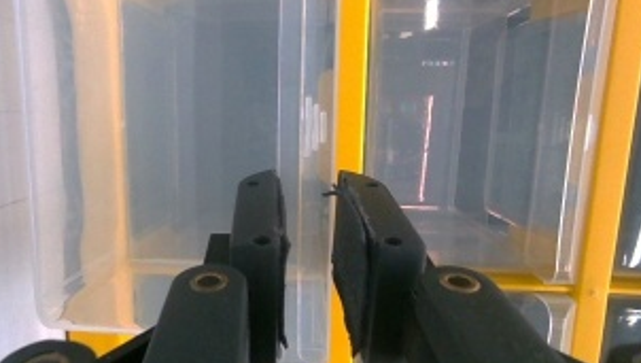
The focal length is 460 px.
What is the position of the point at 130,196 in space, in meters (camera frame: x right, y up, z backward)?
(-0.073, -0.006, -0.171)

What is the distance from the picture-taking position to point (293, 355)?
9.4 centimetres

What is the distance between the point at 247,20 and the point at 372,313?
0.120 m

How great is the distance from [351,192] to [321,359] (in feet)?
0.116

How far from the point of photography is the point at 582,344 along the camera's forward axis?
0.609 ft

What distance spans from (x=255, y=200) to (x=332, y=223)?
17 millimetres

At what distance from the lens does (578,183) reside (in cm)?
17.9

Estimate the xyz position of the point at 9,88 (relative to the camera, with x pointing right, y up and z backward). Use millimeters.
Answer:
(-104, 31, -145)

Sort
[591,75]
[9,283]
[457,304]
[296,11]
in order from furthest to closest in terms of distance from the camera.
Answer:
[591,75], [9,283], [296,11], [457,304]

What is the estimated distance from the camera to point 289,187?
94 mm

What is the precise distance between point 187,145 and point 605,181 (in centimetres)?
15.4

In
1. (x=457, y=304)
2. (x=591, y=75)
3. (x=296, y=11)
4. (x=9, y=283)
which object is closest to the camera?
(x=457, y=304)

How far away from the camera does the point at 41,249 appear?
0.142 m

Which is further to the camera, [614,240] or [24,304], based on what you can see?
[614,240]

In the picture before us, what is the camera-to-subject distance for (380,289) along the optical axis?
0.076 meters

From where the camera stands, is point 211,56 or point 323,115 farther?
point 211,56

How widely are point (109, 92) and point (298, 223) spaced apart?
0.106 meters

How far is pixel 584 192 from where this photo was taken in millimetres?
180

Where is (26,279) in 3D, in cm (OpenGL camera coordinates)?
(-10.6, -3.5, -15.5)

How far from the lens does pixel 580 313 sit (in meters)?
0.185

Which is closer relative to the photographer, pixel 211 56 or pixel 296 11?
pixel 296 11

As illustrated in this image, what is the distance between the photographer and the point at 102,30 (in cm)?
15.4

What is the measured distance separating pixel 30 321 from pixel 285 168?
128 millimetres
